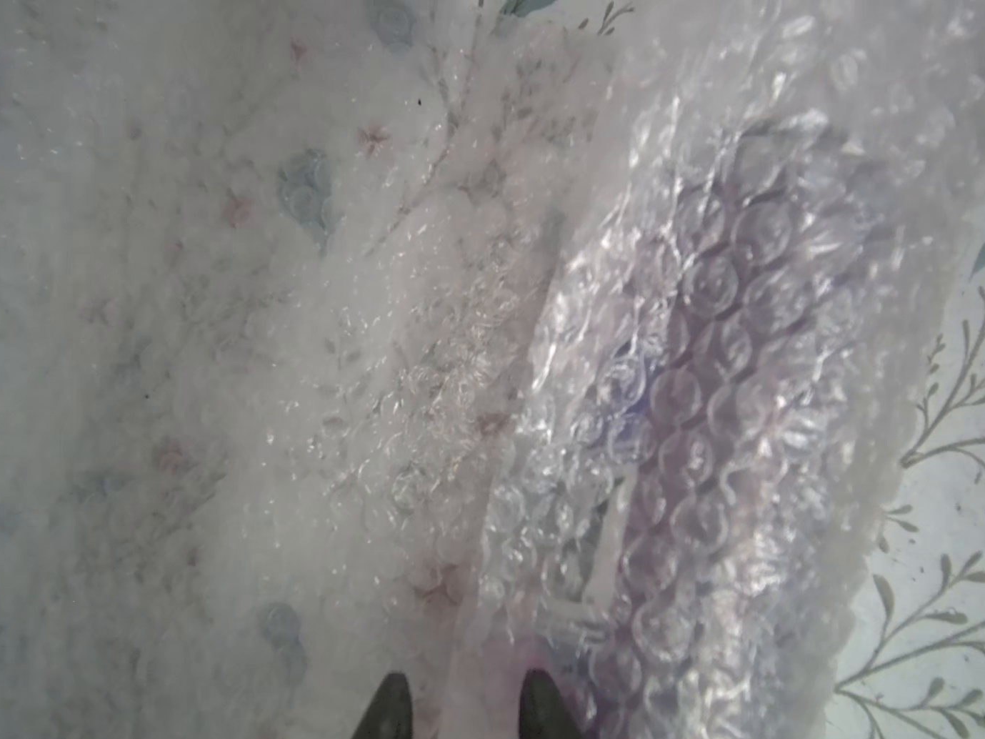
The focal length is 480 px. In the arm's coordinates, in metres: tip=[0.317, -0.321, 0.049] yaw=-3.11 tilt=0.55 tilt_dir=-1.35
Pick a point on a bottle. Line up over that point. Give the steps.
Bottle: pixel (713, 446)
Spot straight below the gripper: (490, 630)
Offset right in the image ≈ 0.047 m
Offset up in the image ≈ 0.047 m
Image right, in the arm's axes = (cos(yaw), sin(yaw)) = (cos(-3.11), sin(-3.11)) = (-1.000, -0.032)
Image up, in the arm's axes = (-sin(yaw), cos(yaw)) = (0.032, -1.000)
Move = offset right · image right + offset up · image up = 0.047 · (-1.000, -0.032) + 0.047 · (0.032, -1.000) = (-0.045, -0.049) m
Goal = tip + move = (0.317, -0.321) + (-0.045, -0.049) = (0.272, -0.370) m
Distance to move = √((-0.045)² + (-0.049)²) = 0.067 m
Lined up to begin with (within 0.02 m)? 0.067 ≥ 0.02, so no
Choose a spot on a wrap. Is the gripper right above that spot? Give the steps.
Wrap: pixel (339, 372)
Spot straight below the gripper: (490, 630)
Offset right in the image ≈ -0.044 m
Offset up in the image ≈ 0.068 m
Image right, in the arm's axes = (cos(yaw), sin(yaw)) = (cos(-3.11), sin(-3.11)) = (-1.000, -0.032)
Image up, in the arm's axes = (-sin(yaw), cos(yaw)) = (0.032, -1.000)
Move = offset right · image right + offset up · image up = -0.044 · (-1.000, -0.032) + 0.068 · (0.032, -1.000) = (0.046, -0.067) m
Goal = tip + move = (0.317, -0.321) + (0.046, -0.067) = (0.363, -0.388) m
Distance to move = √(0.046² + (-0.067)²) = 0.081 m
Lined up (within 0.02 m)? 0.081 ≥ 0.02, so no
